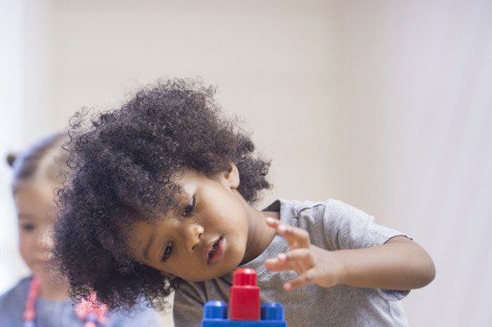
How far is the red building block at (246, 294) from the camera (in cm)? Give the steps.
Endpoints: (244, 267), (244, 321)
Actual span ≈ 6.0 cm
Span in pixels = 321 − 267 = 54 px
Focal length ≈ 1690 px
Distance from the camera = focal length × actual span ÷ span in pixels = 1690 × 6.0 ÷ 54 = 187.8 cm
